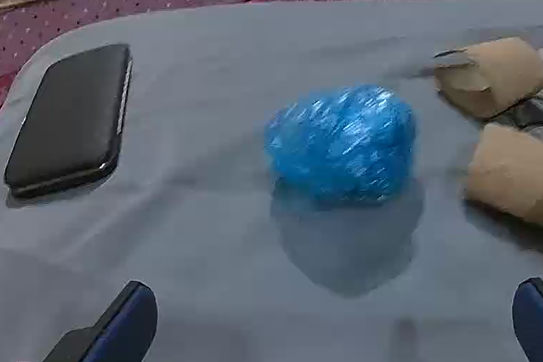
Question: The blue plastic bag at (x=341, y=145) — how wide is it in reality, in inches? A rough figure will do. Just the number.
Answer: 2

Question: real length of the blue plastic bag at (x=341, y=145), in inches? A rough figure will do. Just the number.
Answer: 3

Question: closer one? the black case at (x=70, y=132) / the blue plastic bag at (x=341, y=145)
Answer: blue plastic bag

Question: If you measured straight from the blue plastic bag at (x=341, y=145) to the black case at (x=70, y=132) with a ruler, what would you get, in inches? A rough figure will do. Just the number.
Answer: 7

